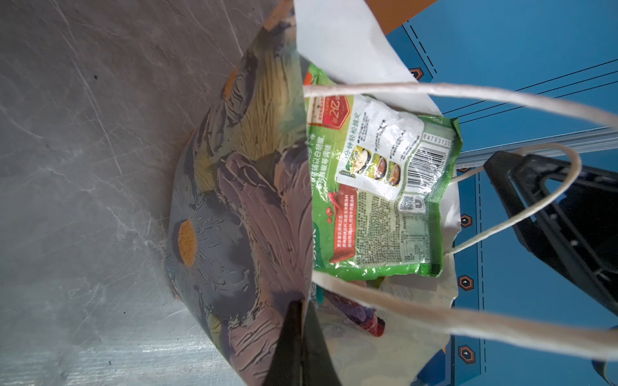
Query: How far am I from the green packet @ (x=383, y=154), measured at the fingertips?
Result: Close to 10.9 cm.
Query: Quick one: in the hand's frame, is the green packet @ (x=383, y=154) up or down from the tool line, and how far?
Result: Shift 4.0 cm up.
